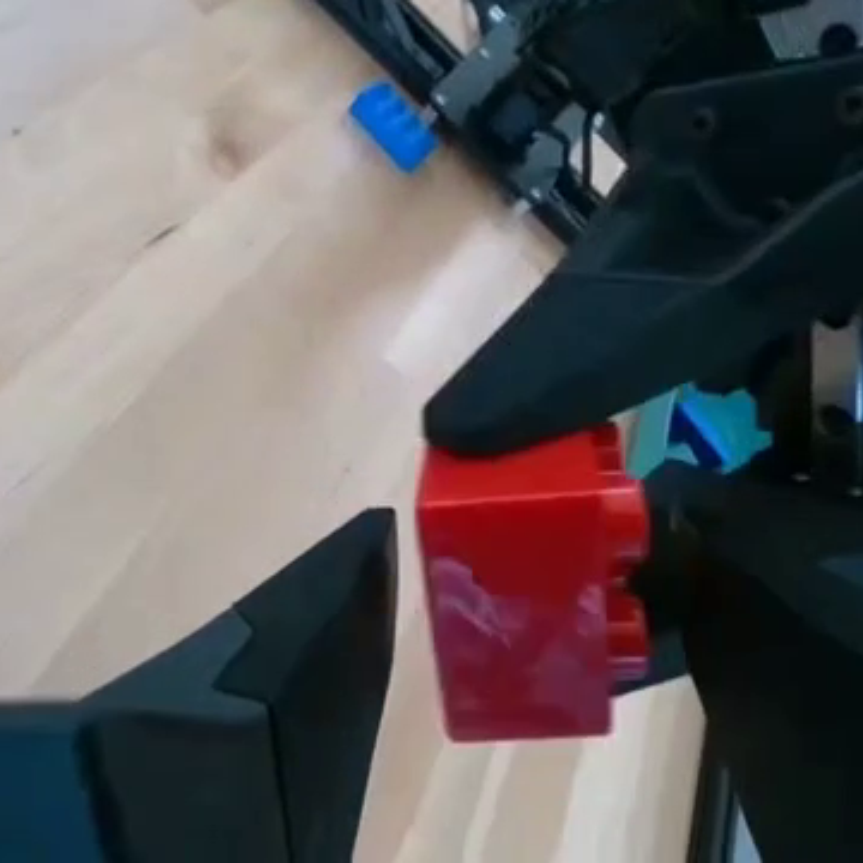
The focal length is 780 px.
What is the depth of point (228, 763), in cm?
5.2
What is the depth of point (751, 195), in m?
0.125
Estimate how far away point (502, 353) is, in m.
0.101
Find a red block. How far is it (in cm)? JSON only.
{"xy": [530, 516], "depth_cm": 8.2}
